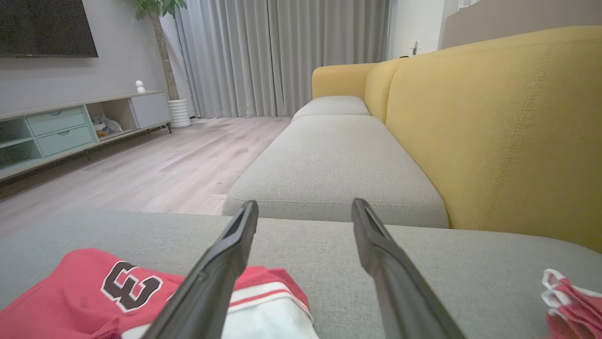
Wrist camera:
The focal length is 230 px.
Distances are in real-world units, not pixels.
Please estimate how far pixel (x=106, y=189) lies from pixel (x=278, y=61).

9.1 ft

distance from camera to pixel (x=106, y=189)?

4.8 ft

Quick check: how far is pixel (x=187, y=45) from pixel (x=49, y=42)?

6.4 ft

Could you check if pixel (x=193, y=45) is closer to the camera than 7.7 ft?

no

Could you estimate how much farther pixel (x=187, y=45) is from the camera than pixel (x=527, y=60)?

9.8 ft

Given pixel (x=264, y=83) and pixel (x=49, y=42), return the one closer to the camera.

pixel (x=49, y=42)

